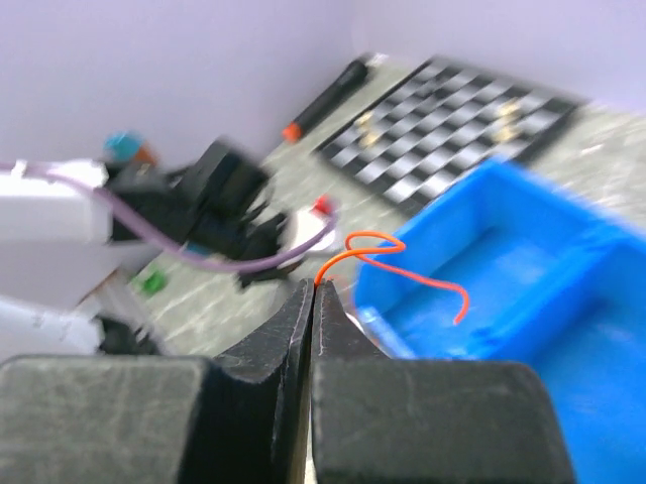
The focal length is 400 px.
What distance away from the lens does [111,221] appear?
0.352 meters

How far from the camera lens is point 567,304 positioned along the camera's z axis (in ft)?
1.317

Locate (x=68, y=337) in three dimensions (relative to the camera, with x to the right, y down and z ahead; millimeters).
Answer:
(-275, 102, 411)

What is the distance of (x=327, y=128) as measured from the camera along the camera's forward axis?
2.641 ft

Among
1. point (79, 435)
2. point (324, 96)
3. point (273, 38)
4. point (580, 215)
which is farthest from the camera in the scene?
point (324, 96)

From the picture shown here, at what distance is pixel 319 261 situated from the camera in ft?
1.984

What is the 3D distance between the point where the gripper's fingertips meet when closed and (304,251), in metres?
0.270

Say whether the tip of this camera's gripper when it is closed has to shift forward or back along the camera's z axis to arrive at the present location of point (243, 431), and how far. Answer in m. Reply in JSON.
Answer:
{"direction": "back", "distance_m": 0.103}

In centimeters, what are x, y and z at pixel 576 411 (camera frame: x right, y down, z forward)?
(24.2, 16.9, 38.6)

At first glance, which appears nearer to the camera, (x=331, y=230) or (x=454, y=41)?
(x=331, y=230)

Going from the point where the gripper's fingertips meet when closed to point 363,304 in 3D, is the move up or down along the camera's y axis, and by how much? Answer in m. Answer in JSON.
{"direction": "down", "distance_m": 0.059}

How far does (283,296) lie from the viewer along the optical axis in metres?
0.591

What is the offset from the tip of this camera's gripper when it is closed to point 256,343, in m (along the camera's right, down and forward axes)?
(-0.011, 0.004, -0.063)

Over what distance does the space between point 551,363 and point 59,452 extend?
1.575 ft

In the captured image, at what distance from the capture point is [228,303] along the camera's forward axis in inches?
24.37

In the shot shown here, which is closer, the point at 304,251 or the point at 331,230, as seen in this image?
the point at 304,251

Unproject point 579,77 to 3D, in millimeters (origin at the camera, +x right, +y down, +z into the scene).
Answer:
(383, -251, 603)

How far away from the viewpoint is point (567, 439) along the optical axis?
1.234ft

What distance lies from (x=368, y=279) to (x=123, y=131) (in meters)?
0.486

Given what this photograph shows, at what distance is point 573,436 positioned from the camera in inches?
14.79

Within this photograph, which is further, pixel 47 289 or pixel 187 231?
pixel 47 289

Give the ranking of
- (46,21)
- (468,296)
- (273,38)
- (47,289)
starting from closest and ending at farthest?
(468,296) → (46,21) → (47,289) → (273,38)

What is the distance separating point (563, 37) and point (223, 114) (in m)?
0.580

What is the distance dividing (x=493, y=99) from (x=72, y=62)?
2.148 ft

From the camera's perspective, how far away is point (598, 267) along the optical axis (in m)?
0.385

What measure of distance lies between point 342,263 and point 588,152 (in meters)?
0.388

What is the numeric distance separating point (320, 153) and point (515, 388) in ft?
2.368
